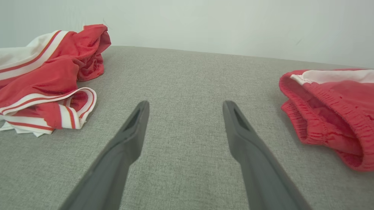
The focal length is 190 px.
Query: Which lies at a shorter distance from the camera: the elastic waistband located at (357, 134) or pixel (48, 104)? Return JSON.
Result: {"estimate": "elastic waistband located at (357, 134)"}
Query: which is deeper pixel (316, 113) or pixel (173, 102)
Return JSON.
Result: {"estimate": "pixel (173, 102)"}
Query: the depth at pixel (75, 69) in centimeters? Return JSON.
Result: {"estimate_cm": 26}
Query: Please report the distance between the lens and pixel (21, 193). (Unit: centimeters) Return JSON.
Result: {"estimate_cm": 17}
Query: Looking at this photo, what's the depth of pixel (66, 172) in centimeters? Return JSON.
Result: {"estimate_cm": 18}
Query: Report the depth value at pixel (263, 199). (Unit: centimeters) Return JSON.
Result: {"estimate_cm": 6}
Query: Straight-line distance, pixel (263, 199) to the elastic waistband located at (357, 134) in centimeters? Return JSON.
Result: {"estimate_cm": 17}
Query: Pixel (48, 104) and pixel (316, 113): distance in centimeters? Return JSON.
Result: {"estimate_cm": 31}
